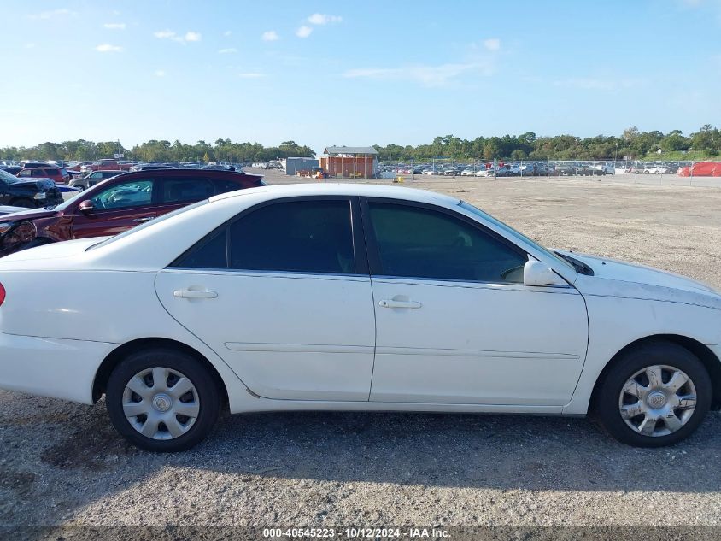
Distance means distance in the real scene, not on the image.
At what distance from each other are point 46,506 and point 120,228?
19.2 feet

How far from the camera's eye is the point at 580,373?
11.6 ft

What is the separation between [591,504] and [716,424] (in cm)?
161

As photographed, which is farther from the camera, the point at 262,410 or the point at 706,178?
the point at 706,178

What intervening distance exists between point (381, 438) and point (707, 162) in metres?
62.1

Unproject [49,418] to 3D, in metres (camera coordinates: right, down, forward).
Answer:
(-2.23, 1.06, 4.09)

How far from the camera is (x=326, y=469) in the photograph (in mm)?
3436

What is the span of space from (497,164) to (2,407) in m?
69.9

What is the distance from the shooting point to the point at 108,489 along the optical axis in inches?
127

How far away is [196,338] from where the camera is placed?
3438 millimetres

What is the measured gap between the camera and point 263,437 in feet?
12.6

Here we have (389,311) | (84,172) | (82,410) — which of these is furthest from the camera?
(84,172)

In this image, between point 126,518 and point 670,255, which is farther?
point 670,255

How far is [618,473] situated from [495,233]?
162cm

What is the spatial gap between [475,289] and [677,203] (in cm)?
2429

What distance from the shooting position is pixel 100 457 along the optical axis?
355cm

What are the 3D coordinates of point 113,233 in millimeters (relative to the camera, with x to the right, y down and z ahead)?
(-3576, -532, 8276)

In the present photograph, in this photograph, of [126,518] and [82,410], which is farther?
[82,410]

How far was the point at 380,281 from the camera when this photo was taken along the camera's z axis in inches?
137

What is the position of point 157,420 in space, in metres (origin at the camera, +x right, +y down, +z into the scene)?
(-1.25, 0.92, 3.54)

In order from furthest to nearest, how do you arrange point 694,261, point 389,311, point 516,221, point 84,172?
point 84,172 > point 516,221 > point 694,261 > point 389,311

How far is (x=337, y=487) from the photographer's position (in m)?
3.25

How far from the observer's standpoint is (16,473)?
3357 mm
